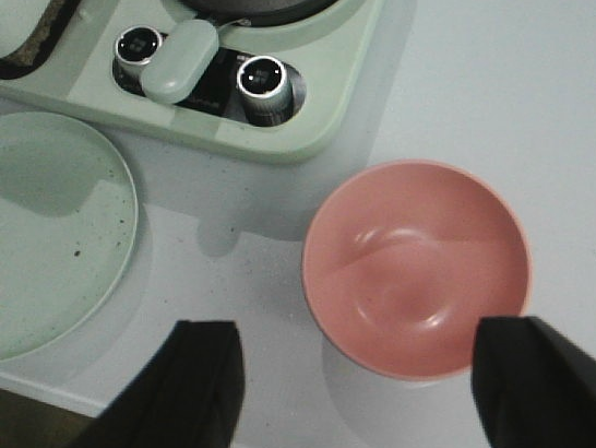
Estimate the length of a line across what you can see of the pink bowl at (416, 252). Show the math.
Physical size ≈ 13.4 cm
Edge pixels: (336, 345), (489, 189)
Size in pixels = √((489 - 336)² + (345 - 189)²) = 219 px
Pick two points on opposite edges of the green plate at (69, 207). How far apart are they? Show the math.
Physical size ≈ 15.5 cm
Edge pixels: (68, 118), (68, 330)
Size in pixels = 330 - 118 = 212 px
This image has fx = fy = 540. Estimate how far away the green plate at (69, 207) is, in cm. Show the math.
Distance from the camera = focal length · physical size / size in pixels = 540 · 15.5 / 212 = 39.5 cm
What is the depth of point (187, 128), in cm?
35.2
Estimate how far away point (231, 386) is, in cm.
10.3
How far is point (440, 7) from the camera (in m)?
0.45
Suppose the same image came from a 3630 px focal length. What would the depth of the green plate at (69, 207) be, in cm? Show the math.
Distance from the camera = focal length · physical size / size in pixels = 3630 · 15.5 / 212 = 265.4 cm
